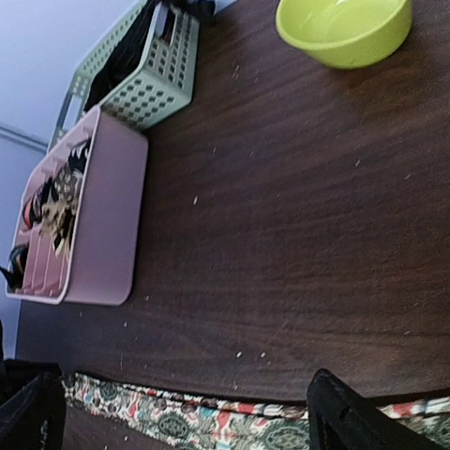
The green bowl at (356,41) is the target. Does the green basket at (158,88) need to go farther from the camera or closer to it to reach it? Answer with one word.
Closer.
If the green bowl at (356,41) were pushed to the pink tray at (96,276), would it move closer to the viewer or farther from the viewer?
Farther.
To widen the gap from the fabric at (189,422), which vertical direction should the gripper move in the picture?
Up.
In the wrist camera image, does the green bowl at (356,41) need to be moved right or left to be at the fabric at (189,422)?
Left.
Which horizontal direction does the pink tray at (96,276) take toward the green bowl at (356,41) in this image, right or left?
Right.
